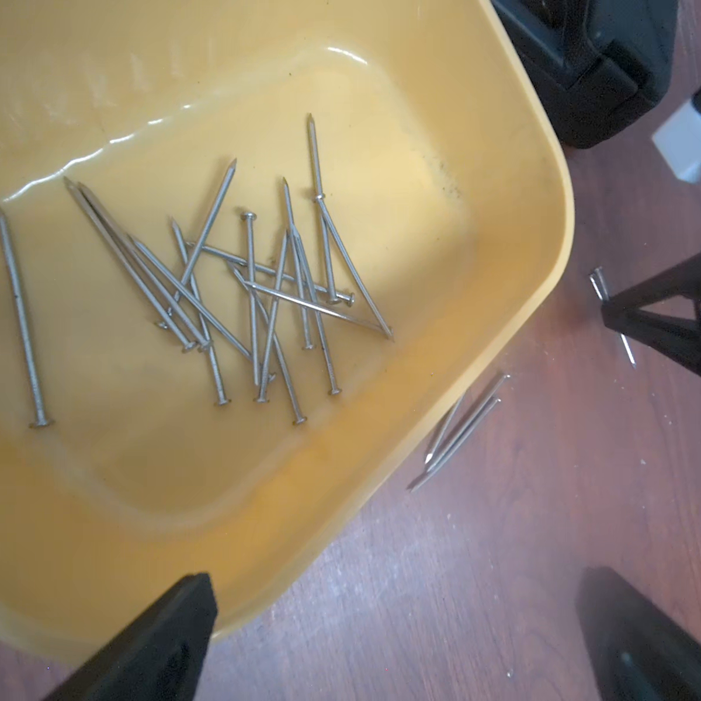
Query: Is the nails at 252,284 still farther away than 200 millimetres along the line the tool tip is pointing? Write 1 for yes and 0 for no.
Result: 0
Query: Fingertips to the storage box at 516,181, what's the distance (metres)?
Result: 0.178 metres.
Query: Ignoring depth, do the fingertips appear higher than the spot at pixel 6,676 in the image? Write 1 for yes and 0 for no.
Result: 1.
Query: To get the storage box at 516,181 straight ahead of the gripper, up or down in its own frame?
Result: Up.
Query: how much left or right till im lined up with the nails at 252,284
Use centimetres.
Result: Left: 6.5 centimetres.
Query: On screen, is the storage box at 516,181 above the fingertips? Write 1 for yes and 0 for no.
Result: 1.
